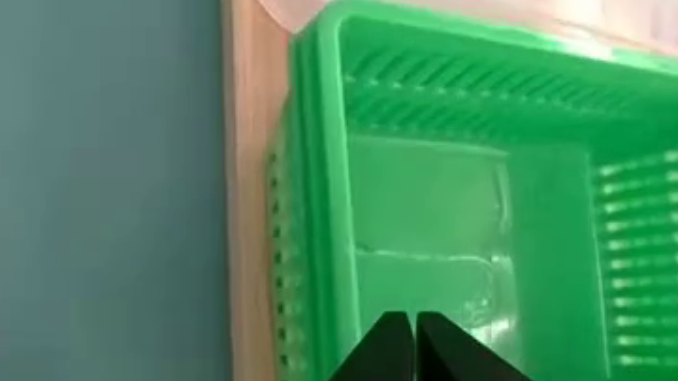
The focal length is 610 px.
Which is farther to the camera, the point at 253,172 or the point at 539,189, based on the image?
the point at 539,189

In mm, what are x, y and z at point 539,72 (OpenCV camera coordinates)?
(62, -36, 189)

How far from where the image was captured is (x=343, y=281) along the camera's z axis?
0.131 meters

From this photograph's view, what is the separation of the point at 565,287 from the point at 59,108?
200mm

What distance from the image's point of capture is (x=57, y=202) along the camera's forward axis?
198 mm

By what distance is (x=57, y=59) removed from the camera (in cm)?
20.7

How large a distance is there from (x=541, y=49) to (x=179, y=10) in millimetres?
129

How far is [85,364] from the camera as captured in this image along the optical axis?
0.191m

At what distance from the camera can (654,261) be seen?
233mm

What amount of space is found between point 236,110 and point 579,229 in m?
0.153

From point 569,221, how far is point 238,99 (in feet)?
0.485

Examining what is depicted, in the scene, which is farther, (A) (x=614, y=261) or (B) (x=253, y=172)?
(A) (x=614, y=261)

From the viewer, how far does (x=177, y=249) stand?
0.212 meters

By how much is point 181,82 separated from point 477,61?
0.346 feet

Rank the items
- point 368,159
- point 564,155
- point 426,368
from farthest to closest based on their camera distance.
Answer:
point 564,155
point 368,159
point 426,368

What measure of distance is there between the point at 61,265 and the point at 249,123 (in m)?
0.074

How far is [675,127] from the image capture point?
0.755ft

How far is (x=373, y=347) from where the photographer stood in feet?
0.286

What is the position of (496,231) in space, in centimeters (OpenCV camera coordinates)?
(6.2, 1.6, 23.9)

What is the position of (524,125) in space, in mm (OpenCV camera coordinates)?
(71, -24, 232)

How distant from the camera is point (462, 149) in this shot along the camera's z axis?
23.9 cm

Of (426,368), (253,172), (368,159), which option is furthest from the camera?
(368,159)
